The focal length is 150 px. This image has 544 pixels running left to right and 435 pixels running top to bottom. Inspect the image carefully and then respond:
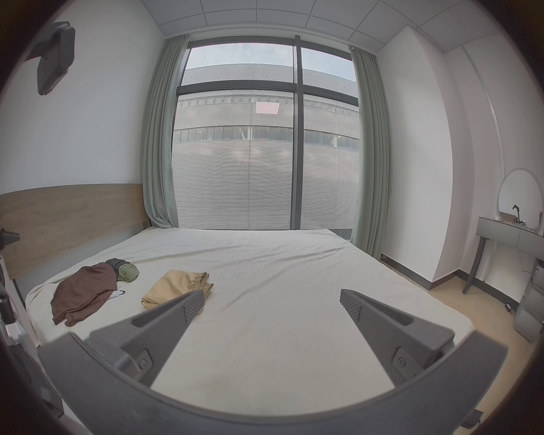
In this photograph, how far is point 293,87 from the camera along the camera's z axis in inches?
53.51

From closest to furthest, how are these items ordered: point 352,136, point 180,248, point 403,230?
point 180,248 < point 403,230 < point 352,136

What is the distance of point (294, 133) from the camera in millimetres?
1444

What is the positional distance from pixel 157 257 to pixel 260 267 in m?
0.628

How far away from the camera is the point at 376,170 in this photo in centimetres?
136.8

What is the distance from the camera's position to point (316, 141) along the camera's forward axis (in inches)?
56.81

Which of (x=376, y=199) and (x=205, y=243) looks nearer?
(x=205, y=243)

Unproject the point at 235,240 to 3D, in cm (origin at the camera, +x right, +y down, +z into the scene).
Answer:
(-28.9, 17.9, 115.3)

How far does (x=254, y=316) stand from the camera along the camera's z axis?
427 millimetres

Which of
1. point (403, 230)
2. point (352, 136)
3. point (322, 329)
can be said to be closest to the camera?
point (322, 329)

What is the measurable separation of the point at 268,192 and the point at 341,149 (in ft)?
3.166

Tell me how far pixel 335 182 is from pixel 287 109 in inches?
39.59

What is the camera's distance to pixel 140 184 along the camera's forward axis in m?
1.168

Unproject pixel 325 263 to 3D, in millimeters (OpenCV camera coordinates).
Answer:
(309, 262, 797)

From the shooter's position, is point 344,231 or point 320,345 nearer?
point 320,345

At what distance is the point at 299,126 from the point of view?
4.433ft

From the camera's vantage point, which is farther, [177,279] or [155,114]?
[155,114]

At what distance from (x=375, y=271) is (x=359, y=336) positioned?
47.8 centimetres

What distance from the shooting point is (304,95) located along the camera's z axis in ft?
4.491

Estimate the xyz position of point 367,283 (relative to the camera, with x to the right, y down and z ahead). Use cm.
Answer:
(45.1, 30.9, 57.8)

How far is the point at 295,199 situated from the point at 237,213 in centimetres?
64.4

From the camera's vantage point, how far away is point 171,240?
1.041 m

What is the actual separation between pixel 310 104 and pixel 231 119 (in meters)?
0.911
